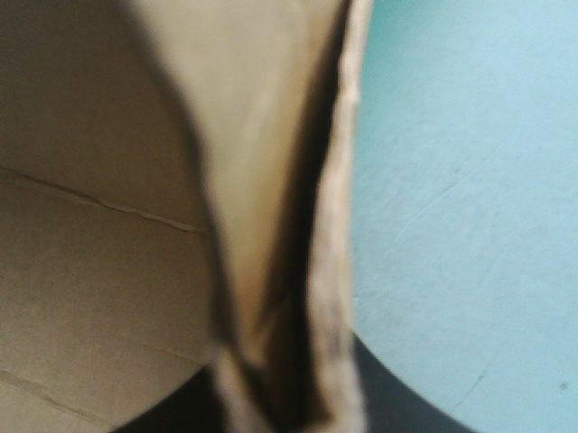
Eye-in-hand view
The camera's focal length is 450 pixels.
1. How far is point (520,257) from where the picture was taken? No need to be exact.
23 cm
